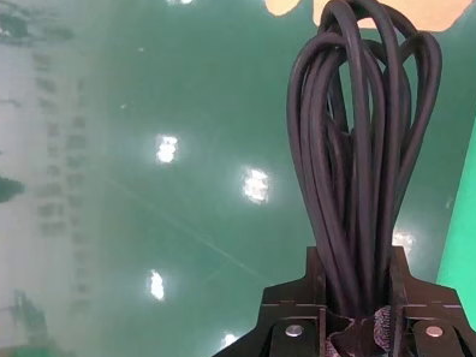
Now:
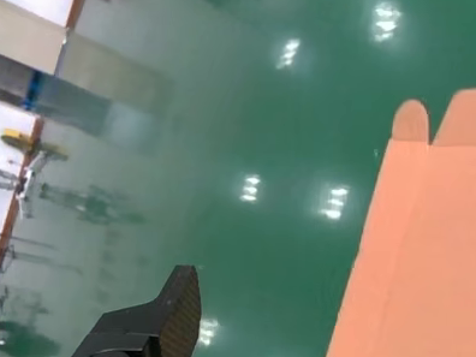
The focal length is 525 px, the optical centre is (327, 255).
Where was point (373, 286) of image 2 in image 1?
out of view
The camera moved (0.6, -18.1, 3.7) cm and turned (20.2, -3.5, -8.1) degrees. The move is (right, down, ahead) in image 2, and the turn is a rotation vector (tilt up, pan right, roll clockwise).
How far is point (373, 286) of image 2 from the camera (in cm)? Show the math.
Same point in image 1: out of view, so can't triangulate
Depth by eye ≈ 48.6 cm
